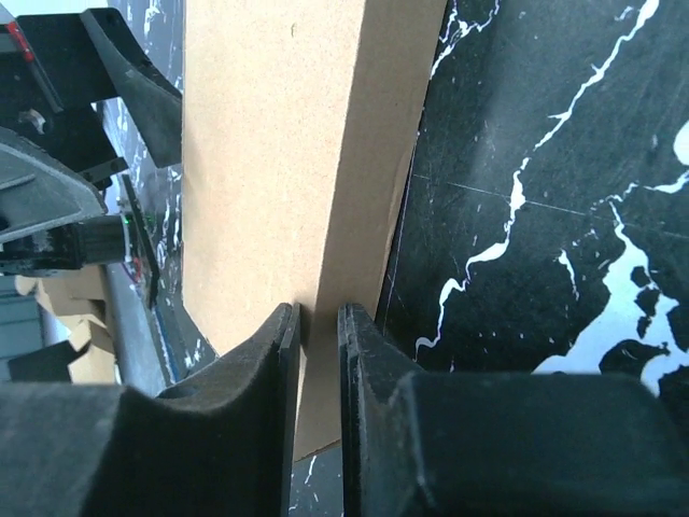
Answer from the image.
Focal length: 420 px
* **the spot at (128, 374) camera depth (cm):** 80.5
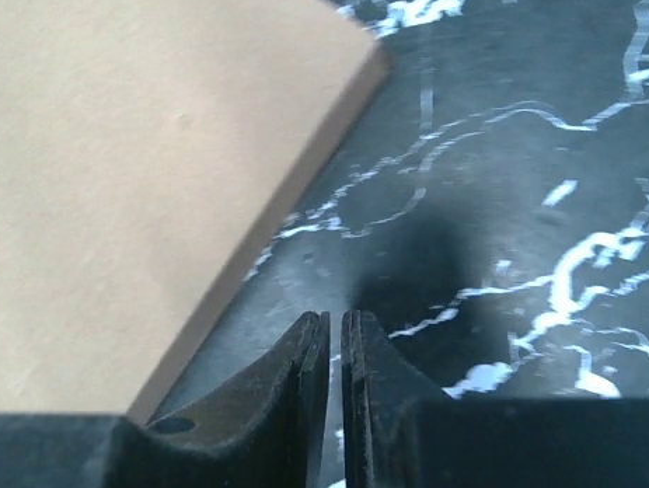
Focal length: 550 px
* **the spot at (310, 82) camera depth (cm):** 14.6
